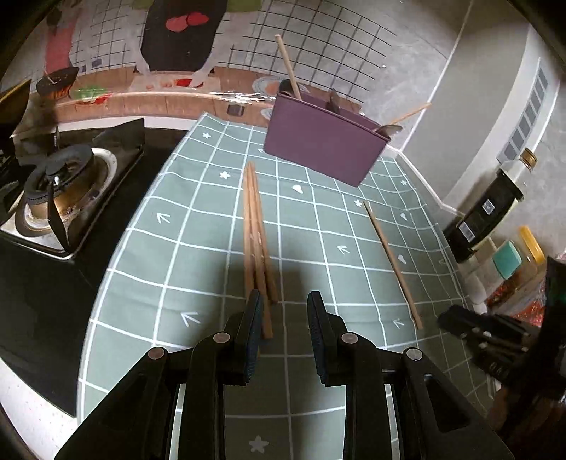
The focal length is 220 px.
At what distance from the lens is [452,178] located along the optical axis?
30.2cm

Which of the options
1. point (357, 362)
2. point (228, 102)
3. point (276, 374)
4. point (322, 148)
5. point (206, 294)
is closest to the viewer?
point (357, 362)

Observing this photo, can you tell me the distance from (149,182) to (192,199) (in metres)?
0.064

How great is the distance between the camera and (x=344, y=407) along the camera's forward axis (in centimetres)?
12.9

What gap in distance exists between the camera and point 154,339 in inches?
4.89

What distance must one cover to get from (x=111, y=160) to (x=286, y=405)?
0.341 m

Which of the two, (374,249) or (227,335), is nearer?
(227,335)

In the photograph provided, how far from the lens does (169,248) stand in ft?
0.579

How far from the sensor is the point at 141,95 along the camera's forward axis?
300 millimetres

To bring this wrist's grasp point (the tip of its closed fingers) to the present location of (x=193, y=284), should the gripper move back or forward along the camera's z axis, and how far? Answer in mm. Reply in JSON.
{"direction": "forward", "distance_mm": 34}

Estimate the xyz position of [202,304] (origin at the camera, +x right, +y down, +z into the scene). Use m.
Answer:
(-0.064, 0.050, 0.157)

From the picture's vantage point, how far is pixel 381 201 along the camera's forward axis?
1.147 feet

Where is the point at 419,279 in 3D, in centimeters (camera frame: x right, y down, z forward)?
(18.2, 5.4, 25.1)

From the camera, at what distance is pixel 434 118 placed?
0.333 metres

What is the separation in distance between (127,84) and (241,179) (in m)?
0.371

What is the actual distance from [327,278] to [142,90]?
0.490m

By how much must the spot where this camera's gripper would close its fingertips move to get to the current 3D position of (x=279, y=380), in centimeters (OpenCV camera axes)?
(-0.3, 6.8, 0.5)

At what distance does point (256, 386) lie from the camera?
12.8cm

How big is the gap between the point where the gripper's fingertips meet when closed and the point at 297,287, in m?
0.065

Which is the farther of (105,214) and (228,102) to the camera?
(228,102)

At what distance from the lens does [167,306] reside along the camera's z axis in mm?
144

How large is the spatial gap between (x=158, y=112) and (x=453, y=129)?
23.30 inches

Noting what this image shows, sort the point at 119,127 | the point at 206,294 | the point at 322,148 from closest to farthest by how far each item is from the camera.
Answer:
the point at 206,294 < the point at 119,127 < the point at 322,148

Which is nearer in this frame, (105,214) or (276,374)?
(276,374)

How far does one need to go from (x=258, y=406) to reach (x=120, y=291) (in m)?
0.134

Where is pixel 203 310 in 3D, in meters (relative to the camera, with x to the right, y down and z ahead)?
(-0.062, 0.054, 0.154)

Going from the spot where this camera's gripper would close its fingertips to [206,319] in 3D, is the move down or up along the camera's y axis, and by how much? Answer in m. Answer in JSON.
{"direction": "down", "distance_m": 0.026}
